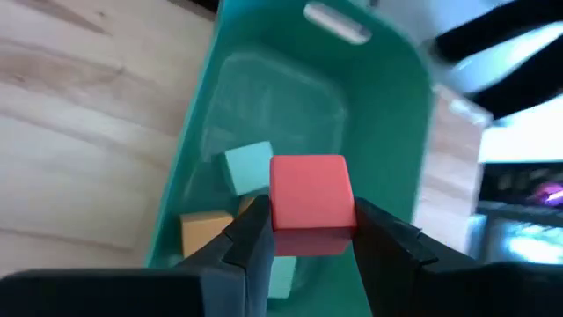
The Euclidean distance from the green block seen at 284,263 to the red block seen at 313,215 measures 11.3 centimetres.
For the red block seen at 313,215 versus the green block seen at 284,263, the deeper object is the green block.
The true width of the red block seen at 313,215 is 2.9 centimetres.
